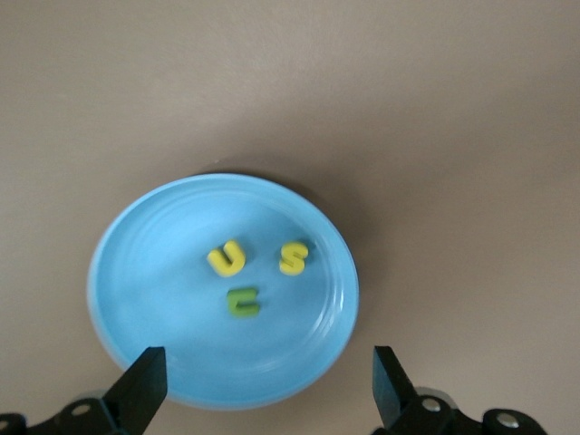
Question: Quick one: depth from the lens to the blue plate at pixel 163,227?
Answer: About 0.256 metres

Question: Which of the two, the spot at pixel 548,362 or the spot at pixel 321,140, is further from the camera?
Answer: The spot at pixel 548,362

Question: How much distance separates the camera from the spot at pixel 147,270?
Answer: About 0.266 metres

